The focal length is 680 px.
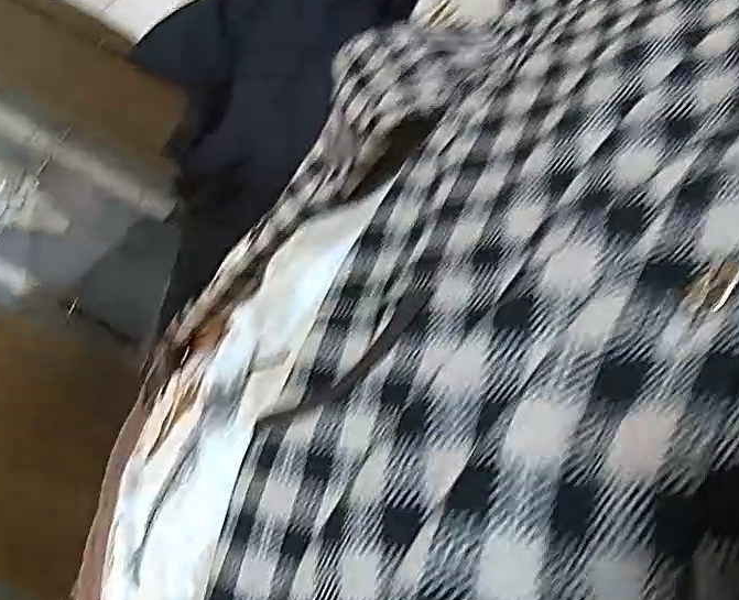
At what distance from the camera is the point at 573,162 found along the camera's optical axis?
22.3 cm

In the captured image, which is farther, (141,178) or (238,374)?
(141,178)

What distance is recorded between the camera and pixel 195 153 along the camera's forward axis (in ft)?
2.625

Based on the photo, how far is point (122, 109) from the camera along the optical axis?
4.436 feet

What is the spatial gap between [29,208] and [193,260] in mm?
654

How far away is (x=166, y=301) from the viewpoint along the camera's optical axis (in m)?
0.883

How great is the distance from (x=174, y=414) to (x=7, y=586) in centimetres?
86.6

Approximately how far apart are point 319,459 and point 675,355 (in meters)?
0.137

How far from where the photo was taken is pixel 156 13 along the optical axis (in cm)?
134.3

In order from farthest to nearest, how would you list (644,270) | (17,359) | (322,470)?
(17,359) > (322,470) > (644,270)

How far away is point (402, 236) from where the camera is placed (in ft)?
1.009

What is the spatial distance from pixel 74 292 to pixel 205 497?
106.4 centimetres

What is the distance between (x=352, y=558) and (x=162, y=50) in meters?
0.717

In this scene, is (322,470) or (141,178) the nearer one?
(322,470)

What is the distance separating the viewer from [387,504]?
183mm

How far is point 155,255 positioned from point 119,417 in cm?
33.0

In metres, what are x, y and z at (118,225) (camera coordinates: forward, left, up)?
(1.329, 0.518, 0.177)

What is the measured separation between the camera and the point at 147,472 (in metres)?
0.502

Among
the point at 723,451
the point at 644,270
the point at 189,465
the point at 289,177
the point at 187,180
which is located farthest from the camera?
the point at 187,180

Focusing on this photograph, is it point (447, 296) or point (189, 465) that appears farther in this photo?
point (189, 465)

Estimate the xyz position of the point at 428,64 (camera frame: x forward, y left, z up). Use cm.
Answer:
(39.7, -2.8, 14.5)

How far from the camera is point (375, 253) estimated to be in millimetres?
323

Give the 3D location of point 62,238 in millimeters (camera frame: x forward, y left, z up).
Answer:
(1271, 621, 158)
